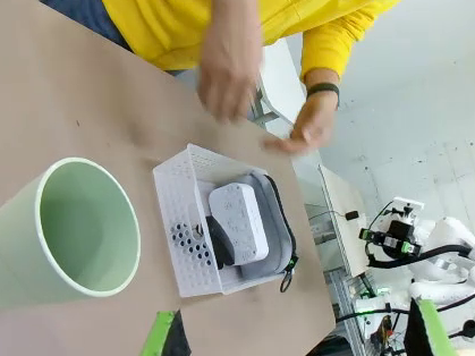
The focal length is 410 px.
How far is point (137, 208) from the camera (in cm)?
52.8
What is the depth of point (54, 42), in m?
0.460
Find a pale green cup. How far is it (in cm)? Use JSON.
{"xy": [59, 243], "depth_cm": 29.3}
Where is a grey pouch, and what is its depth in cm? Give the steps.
Position in the image: (281, 260)
Edge pixels: (266, 174), (269, 274)
Size in the image = √((269 - 266)² + (274 - 174)²) = 100 px
Real size ≈ 18.0 cm
Distance = focal length · real size / size in the image = 410 · 18.0 / 100 = 73.8 cm
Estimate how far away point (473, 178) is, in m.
3.271
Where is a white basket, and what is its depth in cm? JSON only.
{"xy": [186, 178], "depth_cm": 55.1}
